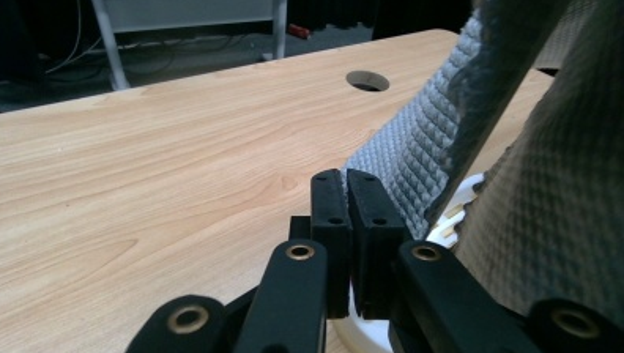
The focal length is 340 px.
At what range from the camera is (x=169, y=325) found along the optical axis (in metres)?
0.054

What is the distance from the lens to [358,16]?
7.863 ft

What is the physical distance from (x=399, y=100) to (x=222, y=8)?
4.537 feet

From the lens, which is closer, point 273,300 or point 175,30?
point 273,300

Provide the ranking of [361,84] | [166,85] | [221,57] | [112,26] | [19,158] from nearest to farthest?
[19,158] → [166,85] → [361,84] → [112,26] → [221,57]

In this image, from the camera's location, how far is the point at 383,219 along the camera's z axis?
8.0cm

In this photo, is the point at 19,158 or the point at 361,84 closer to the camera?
the point at 19,158

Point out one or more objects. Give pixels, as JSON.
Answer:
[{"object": "cloth", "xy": [438, 133]}]

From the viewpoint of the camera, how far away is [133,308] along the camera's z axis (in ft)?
0.561

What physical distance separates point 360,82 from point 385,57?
6.5 cm

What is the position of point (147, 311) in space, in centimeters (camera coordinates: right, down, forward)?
(-8.3, 6.8, 17.0)

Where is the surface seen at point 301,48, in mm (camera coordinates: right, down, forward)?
(-61, -761, 2031)

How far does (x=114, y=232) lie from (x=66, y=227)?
0.091ft

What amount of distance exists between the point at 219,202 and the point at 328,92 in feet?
0.602

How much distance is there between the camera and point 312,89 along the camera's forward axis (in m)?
0.357

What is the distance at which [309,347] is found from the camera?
0.050 metres

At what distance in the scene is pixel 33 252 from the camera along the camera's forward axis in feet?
0.612

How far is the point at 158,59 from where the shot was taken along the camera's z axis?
169.1 centimetres
